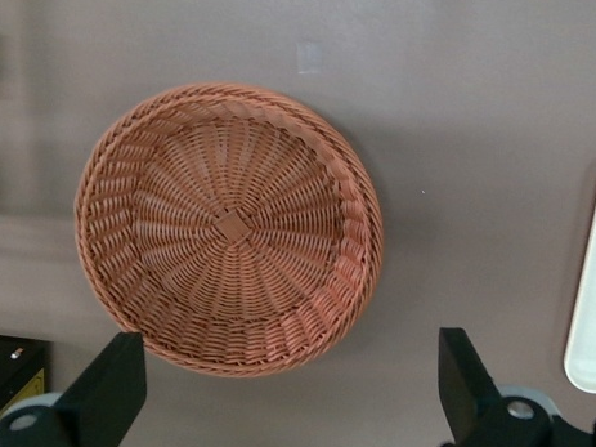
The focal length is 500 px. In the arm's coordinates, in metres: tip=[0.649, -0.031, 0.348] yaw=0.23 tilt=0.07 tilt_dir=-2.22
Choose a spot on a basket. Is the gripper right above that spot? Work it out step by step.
Basket: pixel (228, 218)
Spot straight below the gripper: (326, 145)
Error right in the image ≈ -0.103 m
Error up in the image ≈ -0.084 m
Image right, in the arm's axes = (cos(yaw), sin(yaw)) = (cos(0.23), sin(0.23)) = (0.974, 0.228)
Image up, in the arm's axes = (-sin(yaw), cos(yaw)) = (-0.228, 0.974)
Move = error right × image right + error up × image up = -0.103 × (0.974, 0.228) + (-0.084) × (-0.228, 0.974) = (-0.081, -0.105) m
Goal = tip + move = (0.649, -0.031) + (-0.081, -0.105) = (0.568, -0.136) m
Distance to move = √((-0.081)² + (-0.105)²) = 0.133 m
Lined up (within 0.02 m)? 0.133 ≥ 0.02, so no
